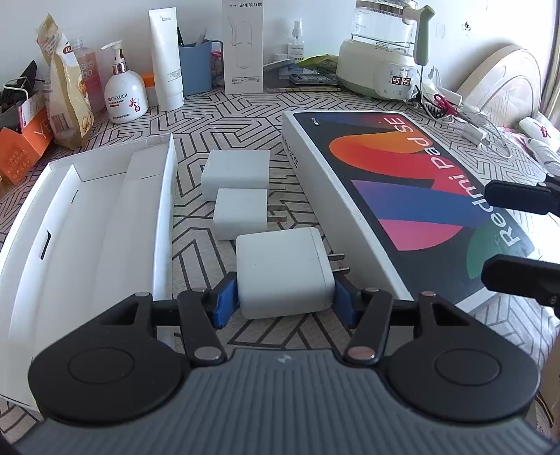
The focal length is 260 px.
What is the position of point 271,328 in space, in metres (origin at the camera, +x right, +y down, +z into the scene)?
(-0.008, 0.070, 0.153)

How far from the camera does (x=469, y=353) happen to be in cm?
4.9

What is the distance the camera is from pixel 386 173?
208 mm

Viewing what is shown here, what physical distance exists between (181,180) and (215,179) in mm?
62

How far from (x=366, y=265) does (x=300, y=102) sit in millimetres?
353

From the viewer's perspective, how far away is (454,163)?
9.22 inches

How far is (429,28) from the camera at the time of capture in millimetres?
319

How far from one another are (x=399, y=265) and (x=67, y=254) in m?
0.264

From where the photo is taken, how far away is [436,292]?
0.128m

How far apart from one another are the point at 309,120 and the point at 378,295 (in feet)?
0.730

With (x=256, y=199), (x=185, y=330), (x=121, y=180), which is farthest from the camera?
(x=121, y=180)

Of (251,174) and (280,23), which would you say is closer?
(251,174)

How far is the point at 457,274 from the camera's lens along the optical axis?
0.136 meters

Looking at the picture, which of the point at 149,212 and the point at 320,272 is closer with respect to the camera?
the point at 320,272

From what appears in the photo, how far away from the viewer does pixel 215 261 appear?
0.187 meters

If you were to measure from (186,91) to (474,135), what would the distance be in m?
0.552

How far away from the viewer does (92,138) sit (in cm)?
33.4

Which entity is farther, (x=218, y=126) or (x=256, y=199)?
(x=218, y=126)

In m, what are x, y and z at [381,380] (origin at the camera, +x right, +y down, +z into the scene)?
(0.023, 0.039, 0.050)

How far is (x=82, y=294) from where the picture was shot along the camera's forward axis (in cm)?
15.0

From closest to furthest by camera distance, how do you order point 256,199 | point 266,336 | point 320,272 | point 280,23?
point 320,272, point 266,336, point 256,199, point 280,23

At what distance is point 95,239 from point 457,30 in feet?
3.790

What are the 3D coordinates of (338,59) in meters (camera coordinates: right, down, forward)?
(0.117, -0.334, 0.477)
